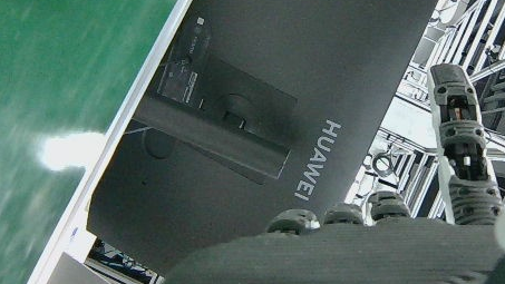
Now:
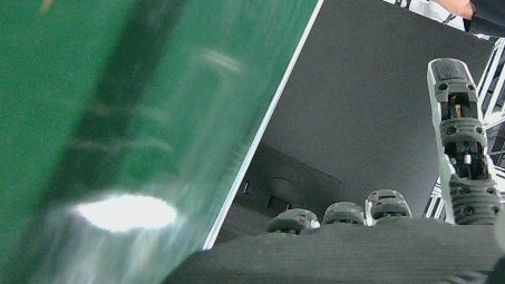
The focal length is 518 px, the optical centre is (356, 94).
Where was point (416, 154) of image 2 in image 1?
[371, 72]
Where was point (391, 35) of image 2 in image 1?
out of view
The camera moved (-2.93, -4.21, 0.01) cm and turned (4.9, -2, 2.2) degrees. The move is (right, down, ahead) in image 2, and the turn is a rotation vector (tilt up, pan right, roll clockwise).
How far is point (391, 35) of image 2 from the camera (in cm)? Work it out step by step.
In image 1: out of view, so can't triangulate
Depth ≈ 56.5 cm
